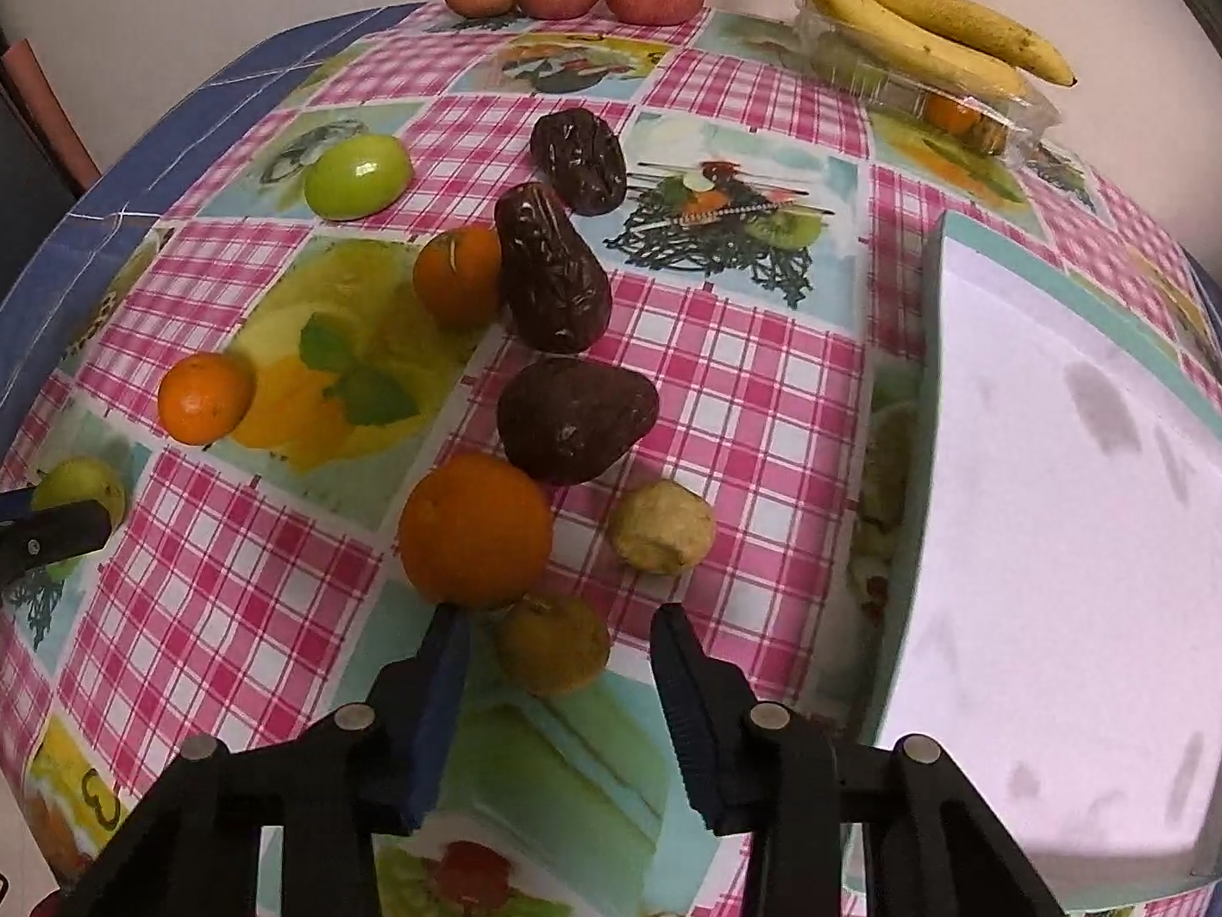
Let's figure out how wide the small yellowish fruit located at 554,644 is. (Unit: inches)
Something like 1.0 in.
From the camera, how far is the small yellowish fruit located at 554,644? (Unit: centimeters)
I'd estimate 11.4 cm.
